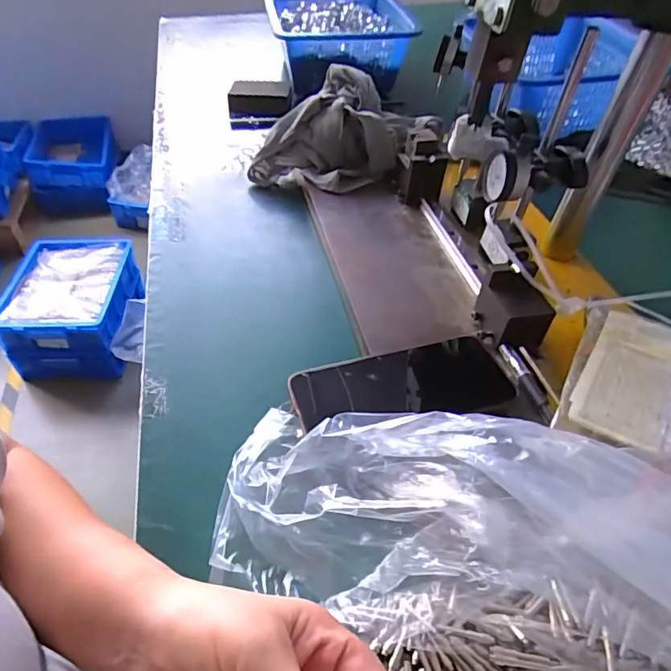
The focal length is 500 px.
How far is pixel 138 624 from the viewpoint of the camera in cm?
21.6

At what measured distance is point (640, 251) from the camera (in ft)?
2.281

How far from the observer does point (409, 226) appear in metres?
0.572

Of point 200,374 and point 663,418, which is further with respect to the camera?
point 200,374

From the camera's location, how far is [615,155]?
1.528 ft

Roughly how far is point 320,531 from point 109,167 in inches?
87.99

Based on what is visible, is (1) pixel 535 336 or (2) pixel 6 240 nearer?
(1) pixel 535 336

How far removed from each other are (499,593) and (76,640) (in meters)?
0.234

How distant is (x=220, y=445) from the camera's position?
36.6 centimetres

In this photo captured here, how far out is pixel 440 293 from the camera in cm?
49.2

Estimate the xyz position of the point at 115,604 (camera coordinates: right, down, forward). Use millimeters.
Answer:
(-110, 134, 228)

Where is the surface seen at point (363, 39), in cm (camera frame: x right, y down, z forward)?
(3.8, -44.7, 83.1)

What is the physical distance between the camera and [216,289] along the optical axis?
0.519 metres

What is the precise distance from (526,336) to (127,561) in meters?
0.336

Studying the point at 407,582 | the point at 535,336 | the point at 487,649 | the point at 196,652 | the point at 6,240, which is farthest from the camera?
the point at 6,240

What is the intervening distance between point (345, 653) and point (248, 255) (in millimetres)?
428

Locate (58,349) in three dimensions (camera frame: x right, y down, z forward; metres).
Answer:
(-0.785, 0.043, 1.362)

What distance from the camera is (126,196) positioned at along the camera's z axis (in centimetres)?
201.5

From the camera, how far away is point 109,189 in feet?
6.861

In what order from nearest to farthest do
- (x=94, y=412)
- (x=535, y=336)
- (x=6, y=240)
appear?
(x=535, y=336) → (x=94, y=412) → (x=6, y=240)

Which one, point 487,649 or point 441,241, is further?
point 441,241

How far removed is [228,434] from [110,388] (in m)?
1.151

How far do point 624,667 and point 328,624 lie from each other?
16.0 cm
